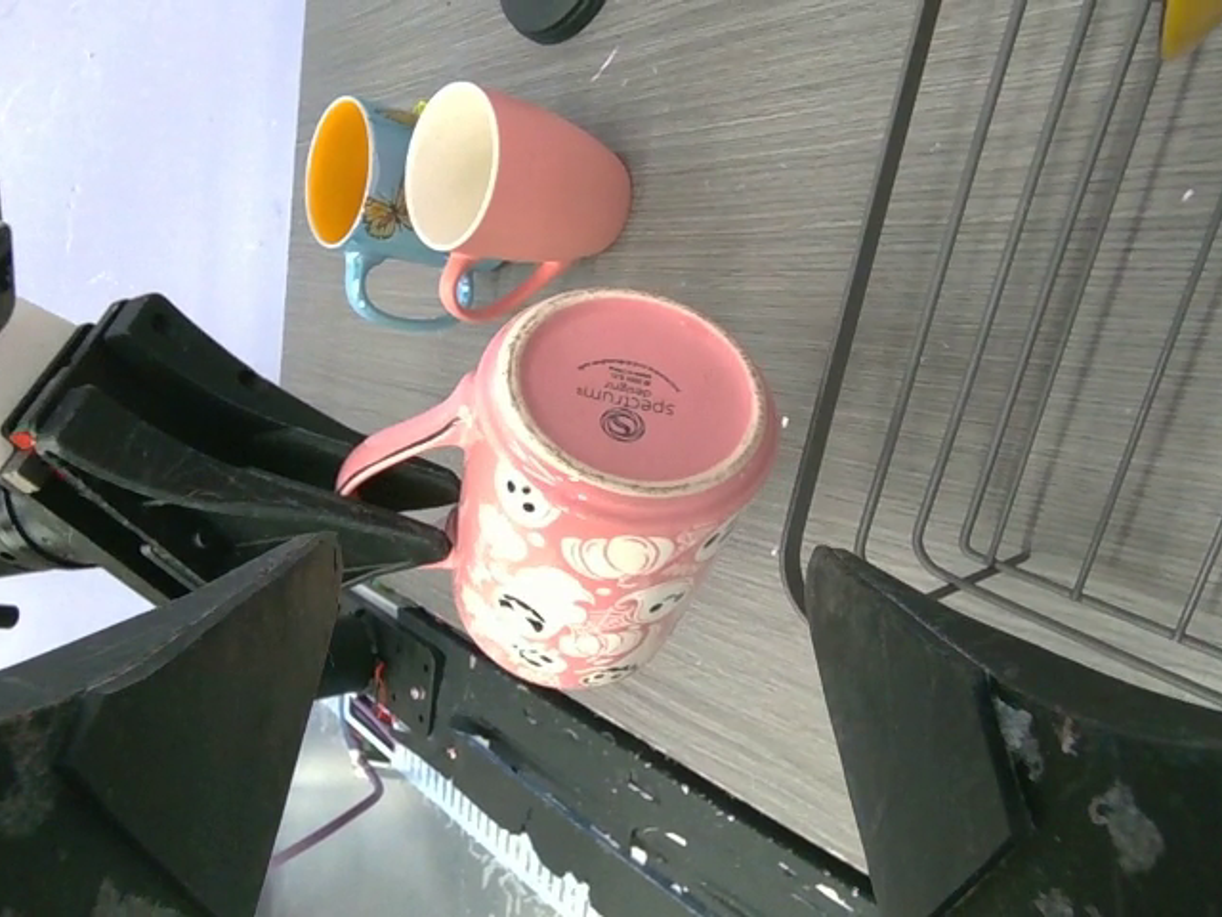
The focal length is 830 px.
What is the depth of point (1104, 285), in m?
0.292
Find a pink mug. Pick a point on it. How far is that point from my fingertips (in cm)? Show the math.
Where the fingertips would meet: at (566, 555), depth: about 14.9 cm
Pink mug: at (610, 411), depth: about 21.8 cm
Ahead = object depth - fingertip depth = 21.8 - 14.9 = 6.9 cm
Right of the fingertips: about 1.0 cm
Down from the fingertips: about -3.0 cm
Distance = sqrt(ahead^2 + right^2 + down^2) = sqrt(6.9^2 + 1.0^2 + (-3.0)^2) = 7.6 cm
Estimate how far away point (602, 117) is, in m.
0.477
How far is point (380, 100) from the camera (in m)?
0.661
